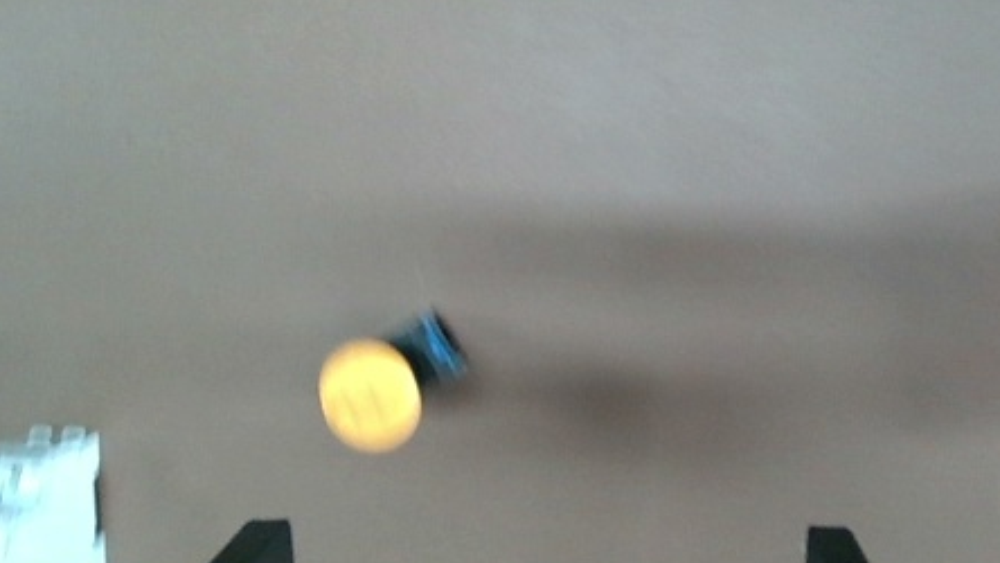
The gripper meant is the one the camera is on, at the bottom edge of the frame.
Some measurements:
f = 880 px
Prompt: how far is the orange-yellow cap @ (370, 395) in front of gripper along the direction its pointing
Measure in cm. Number only.
Response: 16.5

Prompt: What's the sideways correction so the jaws line up with the orange-yellow cap @ (370, 395), in cm?
Response: left 8.1

